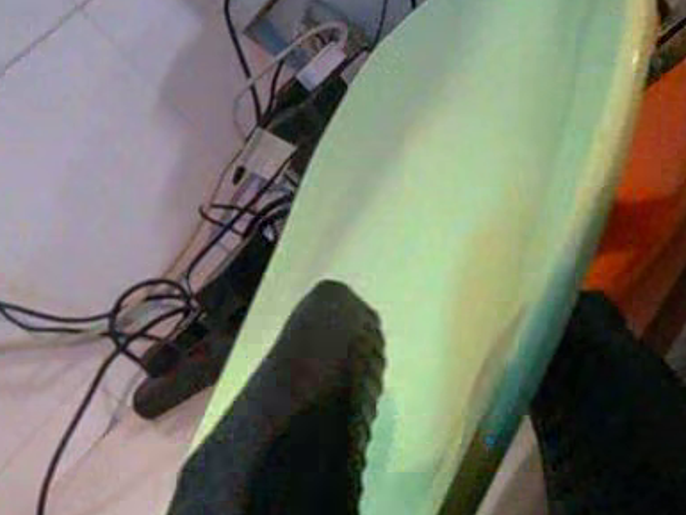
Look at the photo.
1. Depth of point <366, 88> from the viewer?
approximately 253 millimeters
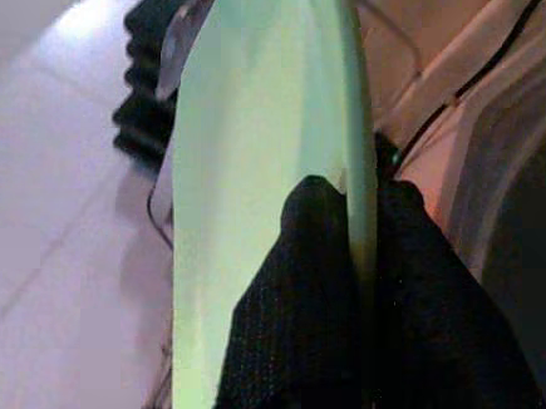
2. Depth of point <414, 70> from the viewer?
approximately 437 millimeters
